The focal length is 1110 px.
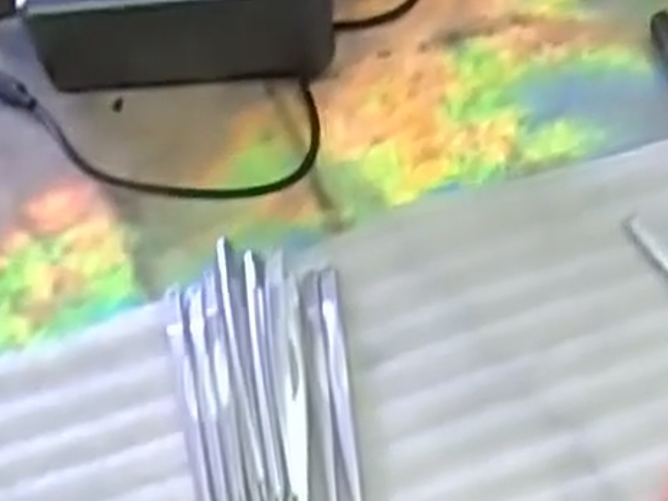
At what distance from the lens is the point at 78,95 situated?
0.51 meters

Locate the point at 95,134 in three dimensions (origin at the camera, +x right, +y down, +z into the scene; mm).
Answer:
(-104, -51, 501)

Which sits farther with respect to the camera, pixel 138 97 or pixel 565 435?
pixel 138 97

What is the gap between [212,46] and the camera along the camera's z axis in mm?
513

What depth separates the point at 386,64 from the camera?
512 mm

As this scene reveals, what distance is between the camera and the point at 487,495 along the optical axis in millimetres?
391

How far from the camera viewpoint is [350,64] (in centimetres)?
51.3

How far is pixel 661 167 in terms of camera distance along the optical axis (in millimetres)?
461

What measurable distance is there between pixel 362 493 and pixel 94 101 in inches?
8.90

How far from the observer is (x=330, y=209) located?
463 millimetres

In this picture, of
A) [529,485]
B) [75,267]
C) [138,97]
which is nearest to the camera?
[529,485]

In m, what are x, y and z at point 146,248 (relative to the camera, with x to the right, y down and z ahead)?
(-0.076, -0.001, 0.461)

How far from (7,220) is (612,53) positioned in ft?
0.91

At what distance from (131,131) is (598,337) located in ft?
0.73

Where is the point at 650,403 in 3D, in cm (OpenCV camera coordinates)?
(11.7, 5.7, 40.5)

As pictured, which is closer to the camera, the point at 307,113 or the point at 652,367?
the point at 652,367

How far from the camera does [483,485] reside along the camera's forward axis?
1.290 ft

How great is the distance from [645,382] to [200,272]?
0.18 metres

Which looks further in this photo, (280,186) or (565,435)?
(280,186)

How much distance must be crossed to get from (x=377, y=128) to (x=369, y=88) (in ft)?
0.08

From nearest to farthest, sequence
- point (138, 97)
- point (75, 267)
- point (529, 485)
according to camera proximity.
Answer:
point (529, 485)
point (75, 267)
point (138, 97)

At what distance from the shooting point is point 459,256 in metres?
0.45

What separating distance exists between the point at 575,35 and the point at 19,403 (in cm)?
29.2
